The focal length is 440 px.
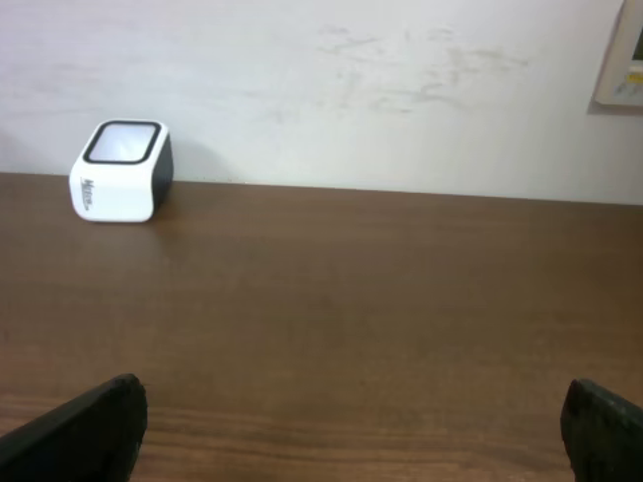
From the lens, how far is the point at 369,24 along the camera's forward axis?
1.739 ft

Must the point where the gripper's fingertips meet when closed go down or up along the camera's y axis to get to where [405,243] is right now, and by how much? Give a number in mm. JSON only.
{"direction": "up", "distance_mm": 32}

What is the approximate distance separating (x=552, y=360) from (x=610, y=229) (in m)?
0.307

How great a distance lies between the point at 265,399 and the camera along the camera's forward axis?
0.995 ft

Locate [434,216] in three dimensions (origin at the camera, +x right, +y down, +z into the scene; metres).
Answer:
(0.150, -0.033, 0.565)

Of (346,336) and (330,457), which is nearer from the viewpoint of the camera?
(330,457)

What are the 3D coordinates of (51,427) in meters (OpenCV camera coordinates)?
(-0.042, 0.029, 0.071)

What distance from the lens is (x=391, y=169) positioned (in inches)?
24.41

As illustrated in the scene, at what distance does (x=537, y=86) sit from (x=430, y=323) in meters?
0.379

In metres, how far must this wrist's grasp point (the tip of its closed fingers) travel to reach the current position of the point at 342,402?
0.221

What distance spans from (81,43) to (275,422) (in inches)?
20.90

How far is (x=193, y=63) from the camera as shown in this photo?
565 mm

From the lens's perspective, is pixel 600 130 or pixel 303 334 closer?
pixel 303 334

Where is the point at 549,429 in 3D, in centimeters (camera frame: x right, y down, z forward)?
(15.4, 12.7, 28.2)

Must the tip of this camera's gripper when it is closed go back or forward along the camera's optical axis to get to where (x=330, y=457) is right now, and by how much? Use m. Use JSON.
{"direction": "forward", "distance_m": 0.171}

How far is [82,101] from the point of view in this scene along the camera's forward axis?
23.53 inches

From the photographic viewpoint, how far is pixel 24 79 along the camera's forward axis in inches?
23.14

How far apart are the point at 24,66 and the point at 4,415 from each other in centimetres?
47.6

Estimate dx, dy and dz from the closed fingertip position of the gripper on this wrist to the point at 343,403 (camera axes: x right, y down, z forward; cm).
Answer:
(0.9, 7.8, 20.6)

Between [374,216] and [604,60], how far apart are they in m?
0.359

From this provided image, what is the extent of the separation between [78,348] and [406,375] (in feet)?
0.826

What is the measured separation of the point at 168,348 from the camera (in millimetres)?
346

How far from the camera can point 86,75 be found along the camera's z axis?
58.0cm

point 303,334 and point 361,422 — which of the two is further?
point 303,334

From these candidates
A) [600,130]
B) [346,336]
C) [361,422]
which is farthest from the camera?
[600,130]

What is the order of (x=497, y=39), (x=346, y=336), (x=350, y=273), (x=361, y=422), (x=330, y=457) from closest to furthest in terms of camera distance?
(x=330, y=457)
(x=361, y=422)
(x=346, y=336)
(x=350, y=273)
(x=497, y=39)

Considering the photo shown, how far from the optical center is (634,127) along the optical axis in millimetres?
570
